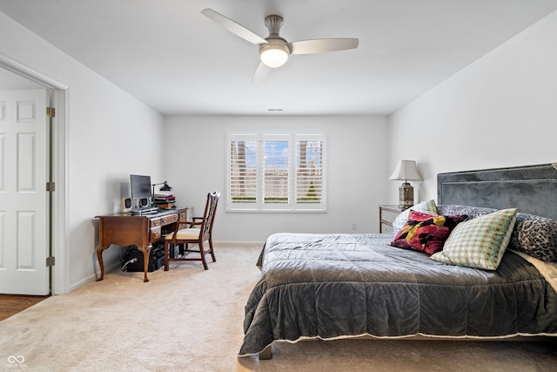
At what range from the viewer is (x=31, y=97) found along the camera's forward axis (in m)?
3.09

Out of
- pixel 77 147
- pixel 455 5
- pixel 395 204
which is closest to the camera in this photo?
pixel 455 5

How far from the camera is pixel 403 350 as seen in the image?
204cm

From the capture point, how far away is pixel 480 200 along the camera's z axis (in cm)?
302

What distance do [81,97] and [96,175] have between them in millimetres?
905

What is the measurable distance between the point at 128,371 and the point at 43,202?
2.18 m

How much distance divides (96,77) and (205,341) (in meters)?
3.25

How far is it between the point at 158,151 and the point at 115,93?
4.98ft

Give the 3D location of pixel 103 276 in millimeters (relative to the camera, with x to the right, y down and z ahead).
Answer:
(-2081, 1074, 3578)

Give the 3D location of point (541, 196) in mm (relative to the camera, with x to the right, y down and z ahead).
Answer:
(2057, 82, 2355)

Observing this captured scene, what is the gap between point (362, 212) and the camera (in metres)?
5.69

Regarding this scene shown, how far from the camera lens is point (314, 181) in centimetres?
571

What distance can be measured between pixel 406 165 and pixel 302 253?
261 centimetres

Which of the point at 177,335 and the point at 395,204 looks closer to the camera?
the point at 177,335

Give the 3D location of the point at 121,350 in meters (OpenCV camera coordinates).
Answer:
(-1.07, 1.12, 2.05)

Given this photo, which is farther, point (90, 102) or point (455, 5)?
point (90, 102)

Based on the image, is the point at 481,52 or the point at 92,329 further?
the point at 481,52

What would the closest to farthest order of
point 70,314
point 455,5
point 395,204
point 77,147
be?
point 455,5, point 70,314, point 77,147, point 395,204

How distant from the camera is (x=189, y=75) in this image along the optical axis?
142 inches

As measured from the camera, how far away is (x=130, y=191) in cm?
394

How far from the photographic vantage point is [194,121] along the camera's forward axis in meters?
5.68

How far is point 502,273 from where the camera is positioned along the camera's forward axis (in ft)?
6.54

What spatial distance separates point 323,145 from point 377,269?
12.8ft
